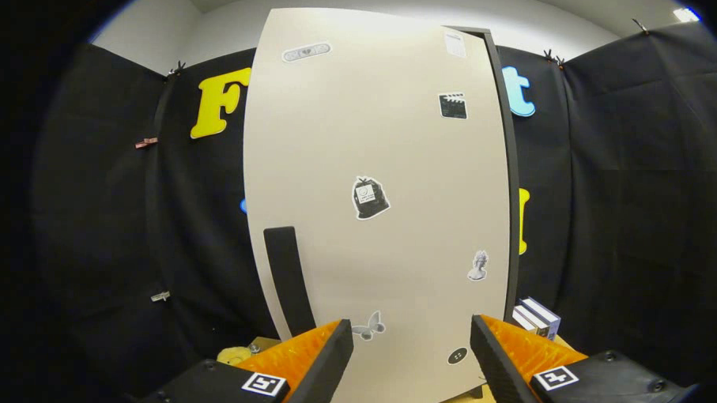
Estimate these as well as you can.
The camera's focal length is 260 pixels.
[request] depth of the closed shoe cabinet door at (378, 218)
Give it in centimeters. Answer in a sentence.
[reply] The z-distance from the camera to the closed shoe cabinet door at (378, 218) is 25.3 cm.
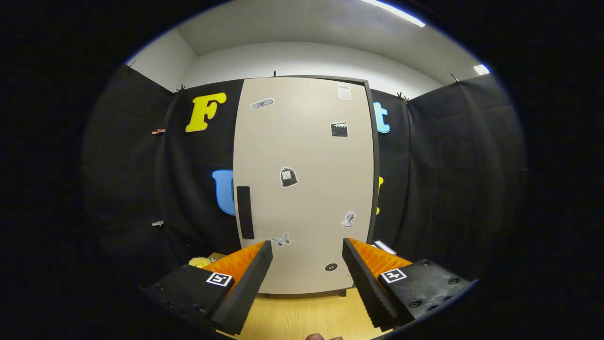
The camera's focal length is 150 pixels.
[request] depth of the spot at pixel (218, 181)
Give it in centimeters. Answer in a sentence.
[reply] The z-distance from the camera to the spot at pixel (218, 181) is 75.0 cm.
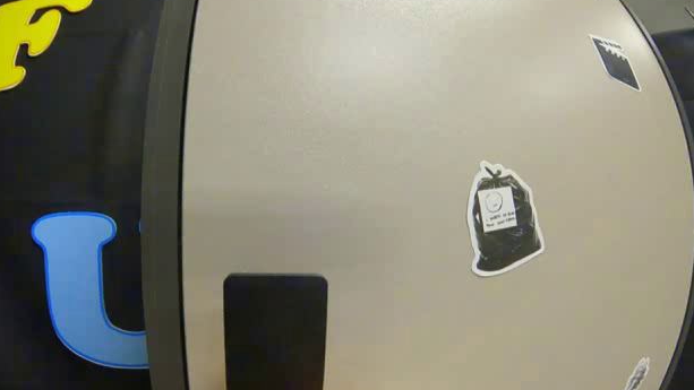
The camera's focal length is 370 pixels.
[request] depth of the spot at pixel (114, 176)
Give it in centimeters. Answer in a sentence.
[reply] The z-distance from the camera to the spot at pixel (114, 176) is 52.0 cm.
